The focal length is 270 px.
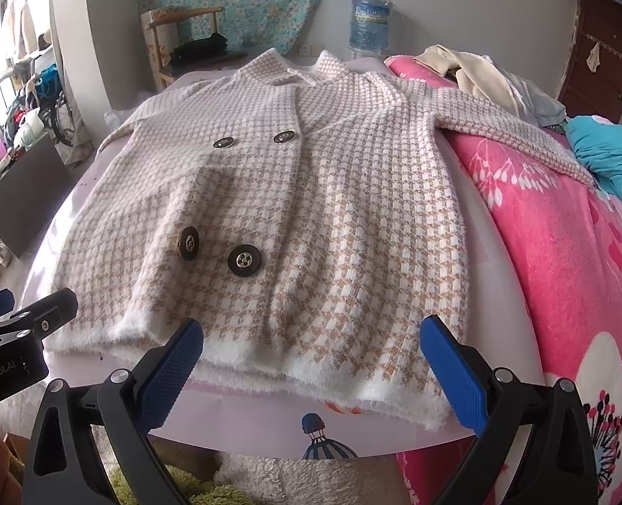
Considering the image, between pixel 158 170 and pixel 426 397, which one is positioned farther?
pixel 158 170

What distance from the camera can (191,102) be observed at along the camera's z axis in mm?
370

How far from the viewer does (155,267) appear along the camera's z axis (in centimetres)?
16.7

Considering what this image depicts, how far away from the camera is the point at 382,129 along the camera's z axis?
32.0 cm

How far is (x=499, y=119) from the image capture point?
1.122 ft

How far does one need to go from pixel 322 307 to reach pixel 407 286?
0.240 feet

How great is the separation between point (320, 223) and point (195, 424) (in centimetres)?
19.4

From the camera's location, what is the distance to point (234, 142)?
28.9 cm

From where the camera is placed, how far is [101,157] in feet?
0.994

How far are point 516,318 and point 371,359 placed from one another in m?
0.156

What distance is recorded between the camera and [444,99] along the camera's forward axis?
0.393m

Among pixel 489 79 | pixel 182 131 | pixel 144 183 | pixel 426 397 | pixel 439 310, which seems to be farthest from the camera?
pixel 489 79

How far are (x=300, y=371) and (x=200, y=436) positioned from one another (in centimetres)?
9.0

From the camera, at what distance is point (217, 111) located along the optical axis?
0.343 meters

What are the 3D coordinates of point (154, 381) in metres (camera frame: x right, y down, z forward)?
(-0.049, 0.041, 0.066)

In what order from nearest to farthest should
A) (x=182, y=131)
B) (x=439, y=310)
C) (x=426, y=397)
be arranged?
1. (x=426, y=397)
2. (x=439, y=310)
3. (x=182, y=131)

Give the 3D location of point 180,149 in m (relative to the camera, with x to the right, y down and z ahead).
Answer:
(-0.165, -0.130, 0.290)

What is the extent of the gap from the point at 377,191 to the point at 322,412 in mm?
207

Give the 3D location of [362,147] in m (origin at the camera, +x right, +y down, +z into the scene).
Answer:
(0.061, -0.124, 0.295)

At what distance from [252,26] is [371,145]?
1805 mm

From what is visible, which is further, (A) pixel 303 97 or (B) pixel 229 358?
(A) pixel 303 97

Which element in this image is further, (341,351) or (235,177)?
(235,177)

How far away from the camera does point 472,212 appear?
263mm
